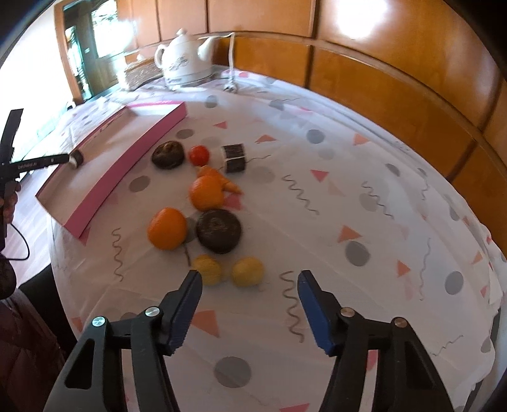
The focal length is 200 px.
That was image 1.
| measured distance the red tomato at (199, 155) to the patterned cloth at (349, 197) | 20.1 centimeters |
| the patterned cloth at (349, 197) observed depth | 22.9 centimeters |
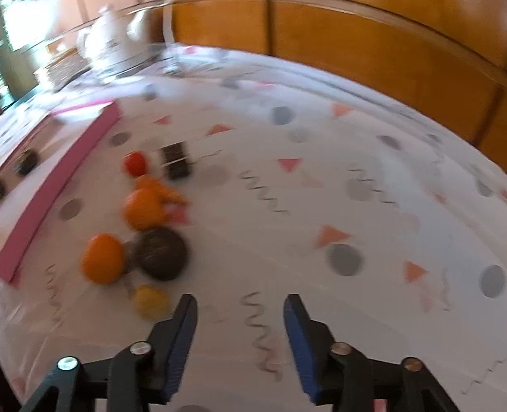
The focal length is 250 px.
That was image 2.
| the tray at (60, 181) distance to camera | 23.5 centimeters |
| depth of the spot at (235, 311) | 16.8 centimeters |
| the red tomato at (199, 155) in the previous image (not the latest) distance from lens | 23.4 centimeters |
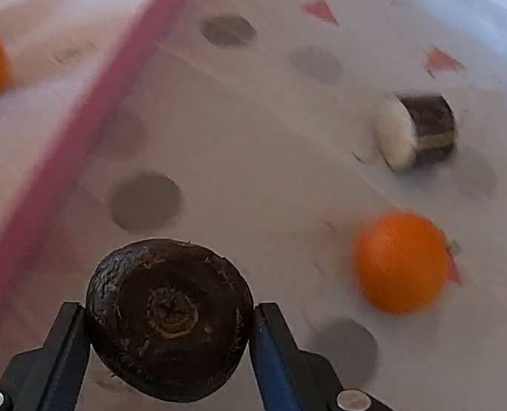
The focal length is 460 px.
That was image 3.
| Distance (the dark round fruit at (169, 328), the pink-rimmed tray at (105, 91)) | 12.9 centimeters |
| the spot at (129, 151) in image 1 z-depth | 22.2 centimeters |
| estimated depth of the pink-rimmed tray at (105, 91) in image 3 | 19.3 centimeters |
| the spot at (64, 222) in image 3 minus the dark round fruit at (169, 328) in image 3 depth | 7.6 centimeters |
